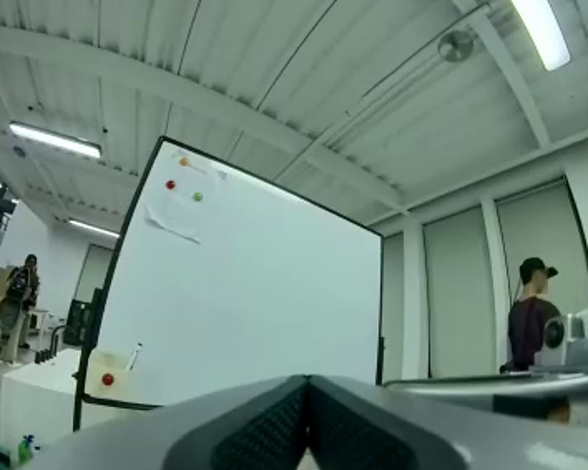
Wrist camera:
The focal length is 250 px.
camera-to-spot at (x=354, y=58) distance - 1.41 m
line length the spot at (x=93, y=243) to the spot at (x=190, y=90) - 4.13 m
extra depth of the spot at (x=93, y=243) over the spot at (x=346, y=34) - 2.90 m
Distance (the spot at (x=223, y=367), the spot at (x=426, y=367)) - 2.23 m
